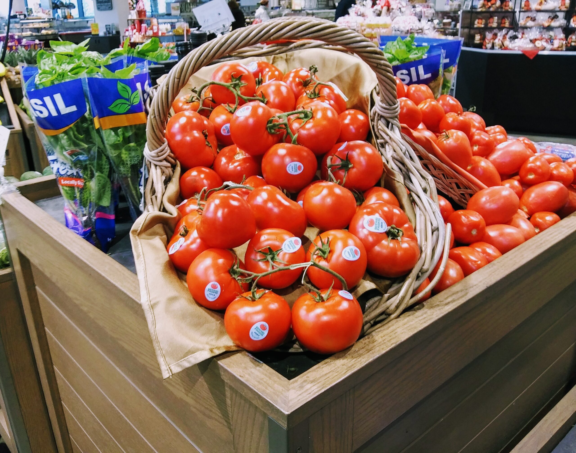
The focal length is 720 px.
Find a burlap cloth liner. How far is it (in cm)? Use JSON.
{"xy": [153, 233], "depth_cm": 89.7}
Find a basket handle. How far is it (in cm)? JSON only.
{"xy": [264, 36], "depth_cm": 89.0}
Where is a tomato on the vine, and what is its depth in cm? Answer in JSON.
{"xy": [386, 239], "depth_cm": 83.8}
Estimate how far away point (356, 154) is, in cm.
92.6
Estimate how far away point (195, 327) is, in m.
0.79
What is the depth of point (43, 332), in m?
1.25
